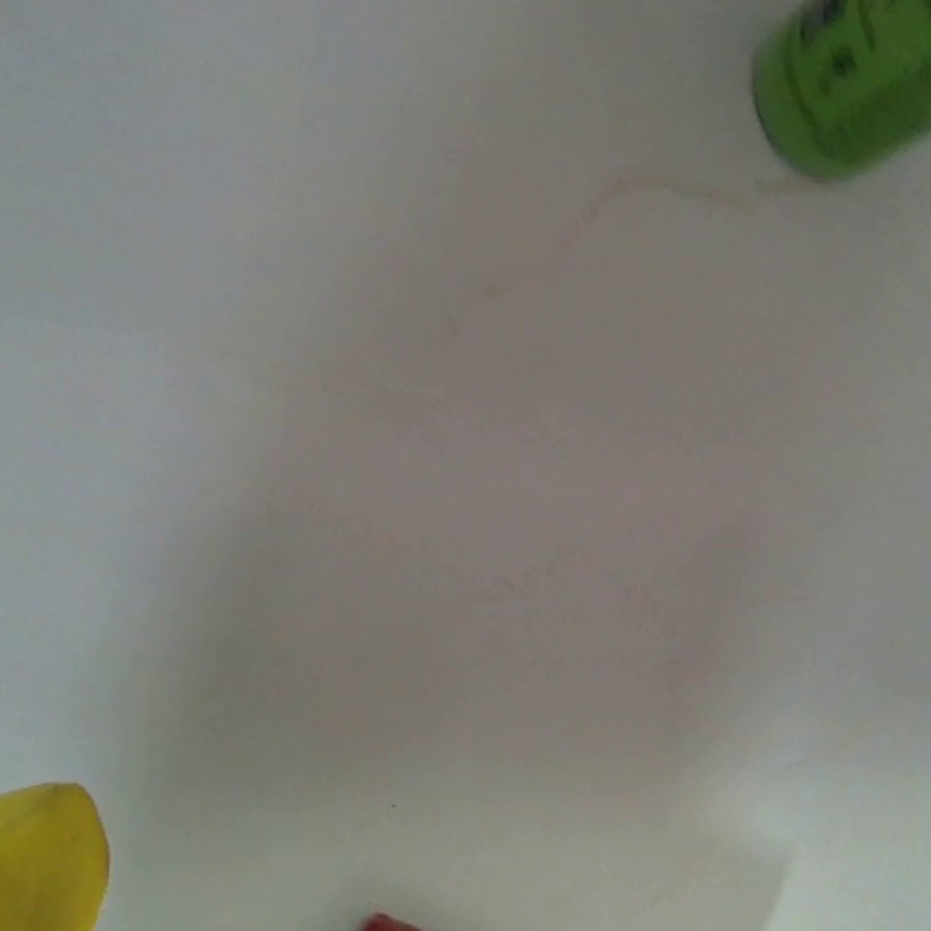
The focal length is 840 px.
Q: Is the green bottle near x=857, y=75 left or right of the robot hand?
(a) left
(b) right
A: b
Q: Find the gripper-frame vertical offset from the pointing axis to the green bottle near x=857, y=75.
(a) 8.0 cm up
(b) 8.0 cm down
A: a
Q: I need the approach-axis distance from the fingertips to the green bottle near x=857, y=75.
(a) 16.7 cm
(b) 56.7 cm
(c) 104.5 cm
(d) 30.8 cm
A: a
